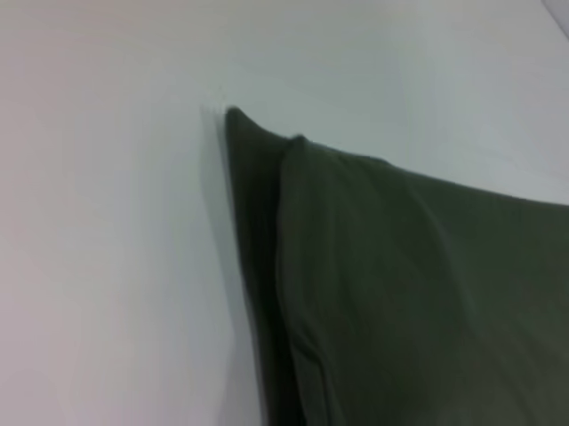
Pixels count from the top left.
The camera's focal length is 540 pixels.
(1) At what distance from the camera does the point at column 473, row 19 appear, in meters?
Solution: 0.756m.
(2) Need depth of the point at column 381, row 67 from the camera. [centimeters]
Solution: 50.9cm.
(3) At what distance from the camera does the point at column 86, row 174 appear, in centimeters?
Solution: 26.4cm.
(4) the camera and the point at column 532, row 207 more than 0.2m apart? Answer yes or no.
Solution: Yes.
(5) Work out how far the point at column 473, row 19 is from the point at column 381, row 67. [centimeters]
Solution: 32.9cm.
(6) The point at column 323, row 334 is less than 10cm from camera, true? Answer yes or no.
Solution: No.
